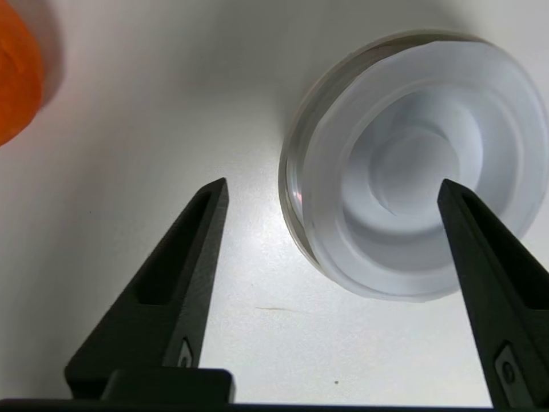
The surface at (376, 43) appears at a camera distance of 193 mm.
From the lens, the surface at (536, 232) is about 233 mm away.
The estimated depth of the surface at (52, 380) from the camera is 242 mm.
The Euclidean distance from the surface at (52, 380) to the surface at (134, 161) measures 153 mm.
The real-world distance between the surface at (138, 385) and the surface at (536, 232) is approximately 259 mm.
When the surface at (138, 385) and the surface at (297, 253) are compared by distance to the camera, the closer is the surface at (138, 385).
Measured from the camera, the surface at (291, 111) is 202 mm away.
